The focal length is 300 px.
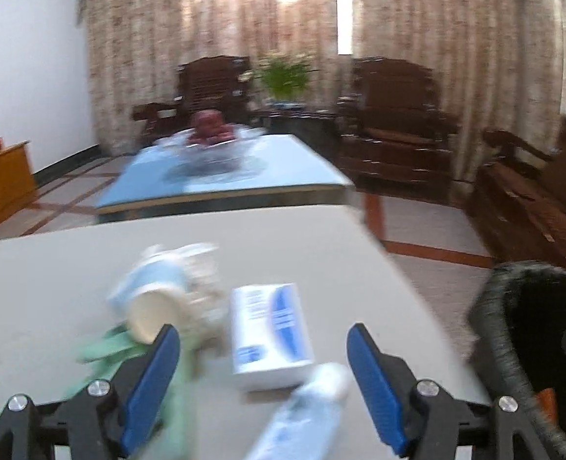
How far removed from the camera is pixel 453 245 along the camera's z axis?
1427 millimetres

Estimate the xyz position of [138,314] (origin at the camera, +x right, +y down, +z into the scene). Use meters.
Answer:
(-0.109, 0.063, 0.203)

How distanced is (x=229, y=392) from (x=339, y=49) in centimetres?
282.7

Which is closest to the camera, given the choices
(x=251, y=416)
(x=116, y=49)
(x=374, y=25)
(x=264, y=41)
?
(x=251, y=416)

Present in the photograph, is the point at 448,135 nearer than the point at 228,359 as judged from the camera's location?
No

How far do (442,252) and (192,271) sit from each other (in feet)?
4.58

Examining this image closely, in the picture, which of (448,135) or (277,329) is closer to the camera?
(277,329)

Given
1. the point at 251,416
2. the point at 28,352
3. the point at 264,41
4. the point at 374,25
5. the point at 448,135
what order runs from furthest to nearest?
1. the point at 264,41
2. the point at 374,25
3. the point at 448,135
4. the point at 28,352
5. the point at 251,416

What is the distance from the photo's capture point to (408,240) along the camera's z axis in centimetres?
146.3

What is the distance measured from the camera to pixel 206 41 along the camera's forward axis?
2.54 m

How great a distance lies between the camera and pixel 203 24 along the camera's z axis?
8.071ft

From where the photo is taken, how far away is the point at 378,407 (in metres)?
0.07

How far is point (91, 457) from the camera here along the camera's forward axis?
4.1 centimetres

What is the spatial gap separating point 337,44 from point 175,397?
284.6cm

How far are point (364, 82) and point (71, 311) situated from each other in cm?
261.0

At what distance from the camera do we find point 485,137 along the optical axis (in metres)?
1.55

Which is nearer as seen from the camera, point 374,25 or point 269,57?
point 269,57

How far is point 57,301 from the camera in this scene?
1.000 feet

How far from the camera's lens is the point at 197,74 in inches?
100.75

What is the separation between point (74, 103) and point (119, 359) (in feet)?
13.06

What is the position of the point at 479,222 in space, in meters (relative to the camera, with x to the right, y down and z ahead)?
(1.205, -0.070, 1.560)

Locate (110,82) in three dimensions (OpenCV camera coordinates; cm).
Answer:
(-206.4, -187.3, 294.7)

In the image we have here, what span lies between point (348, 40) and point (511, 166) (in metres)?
1.74
